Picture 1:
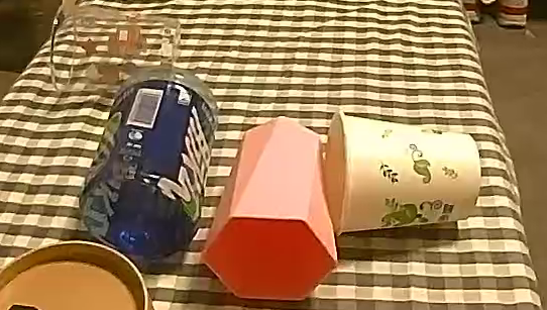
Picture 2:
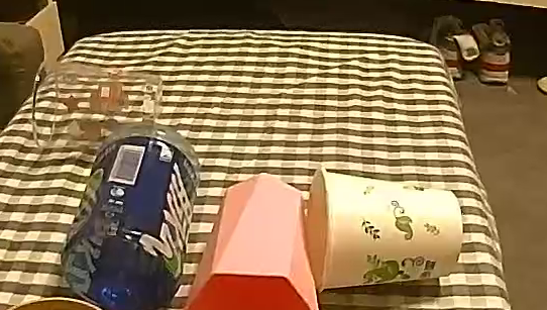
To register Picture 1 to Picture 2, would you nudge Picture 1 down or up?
Down
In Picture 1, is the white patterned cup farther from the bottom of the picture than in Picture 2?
Yes
